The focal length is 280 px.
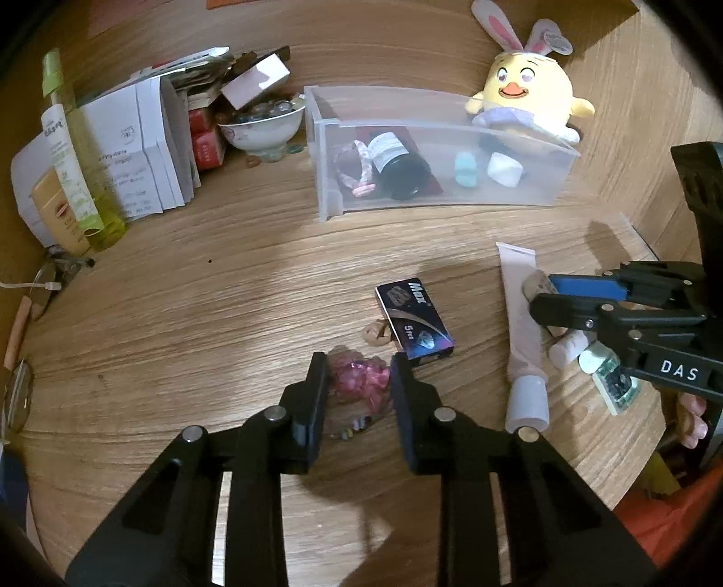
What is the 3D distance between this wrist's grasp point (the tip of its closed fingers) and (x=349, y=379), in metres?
0.010

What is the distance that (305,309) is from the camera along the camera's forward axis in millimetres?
153

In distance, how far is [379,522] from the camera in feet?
0.279

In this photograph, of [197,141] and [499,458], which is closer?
[499,458]

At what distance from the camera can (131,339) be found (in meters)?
0.132

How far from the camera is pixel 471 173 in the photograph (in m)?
0.200

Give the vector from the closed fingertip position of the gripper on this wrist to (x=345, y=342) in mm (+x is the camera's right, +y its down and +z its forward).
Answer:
(-8, -9, 11)

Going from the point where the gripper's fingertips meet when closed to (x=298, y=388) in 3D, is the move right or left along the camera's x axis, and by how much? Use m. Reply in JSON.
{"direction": "left", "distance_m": 0.023}

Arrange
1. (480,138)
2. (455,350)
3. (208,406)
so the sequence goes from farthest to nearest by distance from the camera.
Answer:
(480,138)
(455,350)
(208,406)

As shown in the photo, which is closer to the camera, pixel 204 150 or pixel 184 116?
pixel 184 116

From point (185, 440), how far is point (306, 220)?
0.577ft

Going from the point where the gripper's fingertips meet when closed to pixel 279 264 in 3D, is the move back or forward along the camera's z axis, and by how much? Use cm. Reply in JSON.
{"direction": "forward", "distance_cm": 4.5}

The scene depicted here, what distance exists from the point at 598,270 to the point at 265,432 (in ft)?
0.923

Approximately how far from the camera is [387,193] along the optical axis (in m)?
0.205

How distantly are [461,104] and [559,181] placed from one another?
163 mm

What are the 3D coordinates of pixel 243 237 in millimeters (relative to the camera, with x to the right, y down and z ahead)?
(-88, -41, 192)

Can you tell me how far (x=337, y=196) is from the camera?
0.640 ft

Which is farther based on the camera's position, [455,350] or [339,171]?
[339,171]

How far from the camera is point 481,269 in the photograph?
17.9 centimetres

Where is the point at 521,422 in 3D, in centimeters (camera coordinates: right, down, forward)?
(7.0, 5.8, 9.7)

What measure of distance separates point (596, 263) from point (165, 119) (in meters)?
0.404

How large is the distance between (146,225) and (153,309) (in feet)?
0.390

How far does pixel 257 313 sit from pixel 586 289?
20.2 centimetres

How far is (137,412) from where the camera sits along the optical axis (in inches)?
4.08

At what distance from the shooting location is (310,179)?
9.76 inches

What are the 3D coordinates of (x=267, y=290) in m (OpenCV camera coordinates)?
(-0.056, -0.001, 0.161)

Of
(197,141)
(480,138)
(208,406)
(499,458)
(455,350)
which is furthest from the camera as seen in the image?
(197,141)
